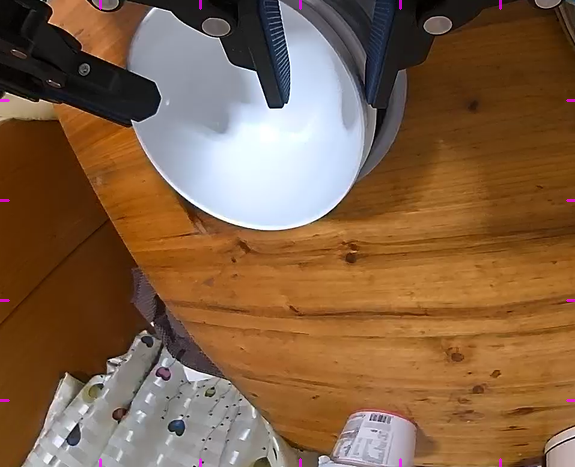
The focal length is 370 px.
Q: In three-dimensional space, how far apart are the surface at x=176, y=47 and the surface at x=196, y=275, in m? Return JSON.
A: {"answer_m": 0.255}
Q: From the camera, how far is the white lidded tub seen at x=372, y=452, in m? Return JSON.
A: {"answer_m": 0.354}
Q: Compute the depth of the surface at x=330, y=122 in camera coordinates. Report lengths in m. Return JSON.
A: {"answer_m": 0.140}
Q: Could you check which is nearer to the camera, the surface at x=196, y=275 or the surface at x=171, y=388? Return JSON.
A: {"answer": "surface at x=196, y=275"}
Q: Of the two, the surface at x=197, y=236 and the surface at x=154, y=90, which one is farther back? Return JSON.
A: {"answer": "surface at x=197, y=236"}
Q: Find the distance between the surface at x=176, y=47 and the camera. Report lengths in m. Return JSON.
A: {"answer_m": 0.145}
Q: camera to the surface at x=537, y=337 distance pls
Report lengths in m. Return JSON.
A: {"answer_m": 0.244}
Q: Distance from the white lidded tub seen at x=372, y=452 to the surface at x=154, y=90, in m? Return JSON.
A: {"answer_m": 0.400}
